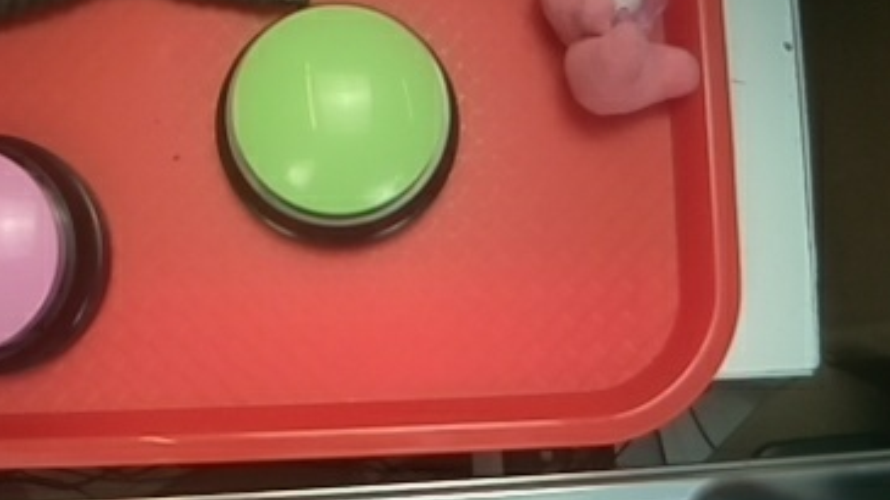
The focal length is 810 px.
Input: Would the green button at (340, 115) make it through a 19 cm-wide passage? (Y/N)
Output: Y.
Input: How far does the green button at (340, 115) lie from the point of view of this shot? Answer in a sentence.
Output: The camera is separated from the green button at (340, 115) by 0.282 m.
